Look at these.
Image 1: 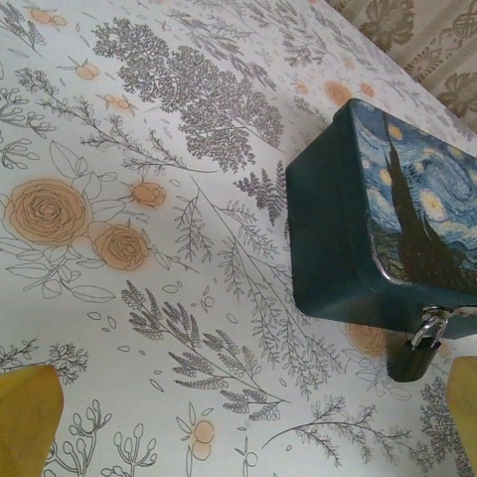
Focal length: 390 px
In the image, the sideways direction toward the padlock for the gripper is right.
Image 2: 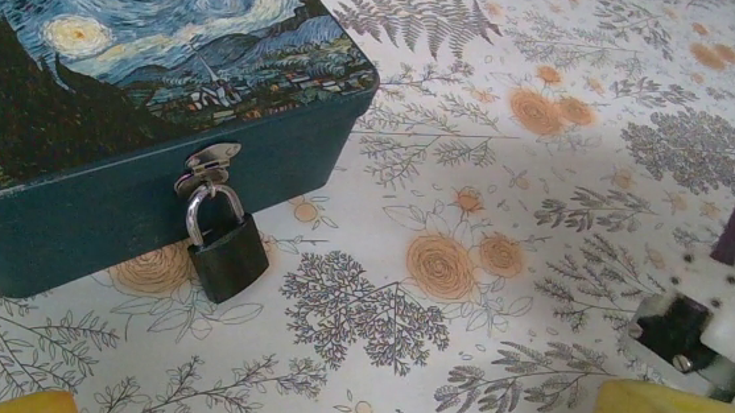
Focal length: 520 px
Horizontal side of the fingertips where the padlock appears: left
